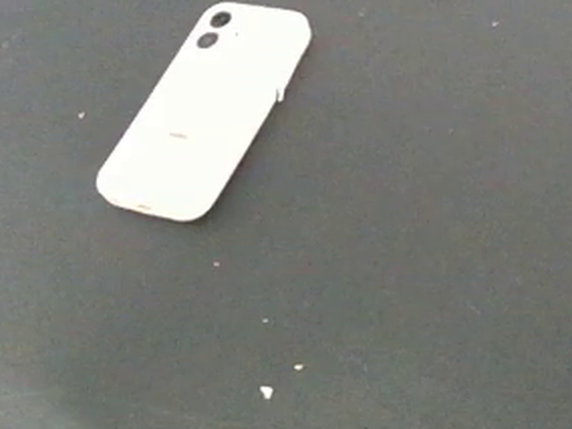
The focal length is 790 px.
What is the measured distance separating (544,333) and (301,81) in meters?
0.22

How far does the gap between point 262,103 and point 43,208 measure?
0.14m

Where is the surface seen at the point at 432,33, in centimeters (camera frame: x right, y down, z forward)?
(8.6, -10.7, 45.8)

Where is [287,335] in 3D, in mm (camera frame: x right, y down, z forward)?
(1, 57, 378)

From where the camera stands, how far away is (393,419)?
0.34 metres

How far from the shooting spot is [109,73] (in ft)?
1.75

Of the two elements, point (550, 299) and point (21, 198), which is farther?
point (21, 198)

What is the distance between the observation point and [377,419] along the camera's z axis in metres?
0.34

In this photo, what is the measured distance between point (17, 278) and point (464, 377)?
0.26 m

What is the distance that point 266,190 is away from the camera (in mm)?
433

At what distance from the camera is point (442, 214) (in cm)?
38.5

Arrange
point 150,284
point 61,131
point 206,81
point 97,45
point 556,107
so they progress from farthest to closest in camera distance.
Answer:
point 97,45, point 61,131, point 206,81, point 150,284, point 556,107

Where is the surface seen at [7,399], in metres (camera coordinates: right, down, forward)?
(-0.136, 0.092, 0.414)

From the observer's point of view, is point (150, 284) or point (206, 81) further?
point (206, 81)

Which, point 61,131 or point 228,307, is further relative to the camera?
point 61,131

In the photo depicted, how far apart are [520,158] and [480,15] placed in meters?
0.11

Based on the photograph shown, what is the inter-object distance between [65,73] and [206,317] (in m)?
0.23

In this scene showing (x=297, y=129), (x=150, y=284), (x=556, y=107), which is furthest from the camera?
(x=297, y=129)

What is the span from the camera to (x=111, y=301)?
16.78 inches

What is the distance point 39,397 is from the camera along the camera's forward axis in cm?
40.8

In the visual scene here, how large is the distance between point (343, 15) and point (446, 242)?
18.6 cm

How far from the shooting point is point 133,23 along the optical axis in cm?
55.8

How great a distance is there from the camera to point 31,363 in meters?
0.42
